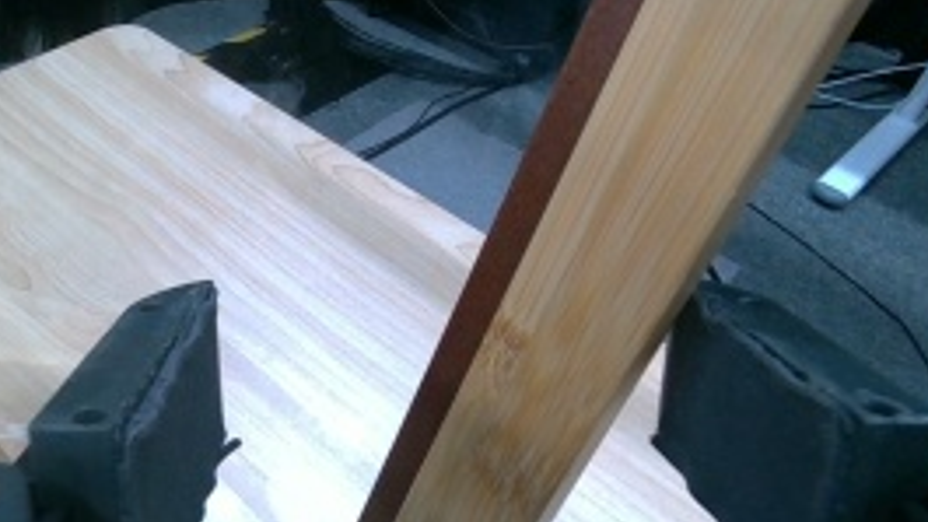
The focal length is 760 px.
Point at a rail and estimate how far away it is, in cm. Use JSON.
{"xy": [548, 292], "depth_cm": 9.3}
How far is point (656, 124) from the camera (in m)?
0.082
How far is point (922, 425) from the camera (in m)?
0.065
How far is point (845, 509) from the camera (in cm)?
6.7
